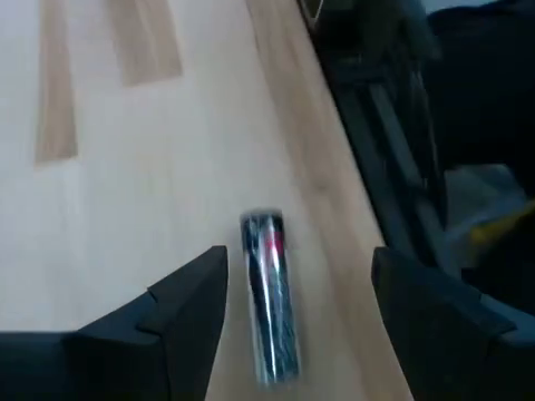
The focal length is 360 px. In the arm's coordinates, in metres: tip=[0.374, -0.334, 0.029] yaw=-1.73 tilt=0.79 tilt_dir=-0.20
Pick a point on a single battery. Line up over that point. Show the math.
Single battery: pixel (271, 295)
Spot straight below the gripper: (297, 276)
Offset right in the picture ≈ -0.009 m
Offset up in the picture ≈ -0.008 m
Picture right, in the arm's axes = (cos(yaw), sin(yaw)) = (cos(-1.73), sin(-1.73)) = (-0.159, -0.987)
Picture up, in the arm's axes = (-sin(yaw), cos(yaw)) = (0.987, -0.159)
Move = offset right × picture right + offset up × picture up = -0.009 × (-0.159, -0.987) + (-0.008) × (0.987, -0.159) = (-0.006, 0.010) m
New position = tip + move = (0.374, -0.334) + (-0.006, 0.010) = (0.368, -0.324) m
Length of the move = √((-0.006)² + 0.010²) = 0.012 m
Already lined up (within 0.02 m)? 0.012 < 0.02, so yes
